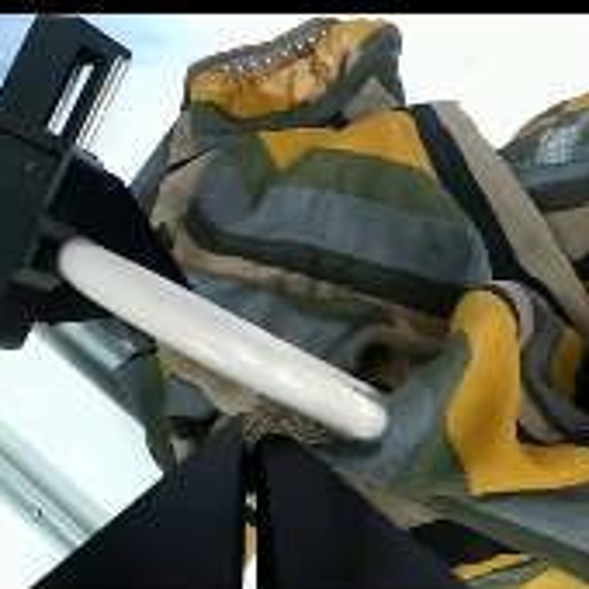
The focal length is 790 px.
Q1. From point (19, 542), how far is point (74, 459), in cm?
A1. Roughly 7.5 centimeters

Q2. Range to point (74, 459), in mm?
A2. Roughly 491 millimeters

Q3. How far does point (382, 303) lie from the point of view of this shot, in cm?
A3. Roughly 33.5 centimeters

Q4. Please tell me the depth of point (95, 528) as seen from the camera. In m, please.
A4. Roughly 0.491 meters

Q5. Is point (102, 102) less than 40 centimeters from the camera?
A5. Yes

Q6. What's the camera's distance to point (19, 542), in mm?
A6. Roughly 508 millimeters

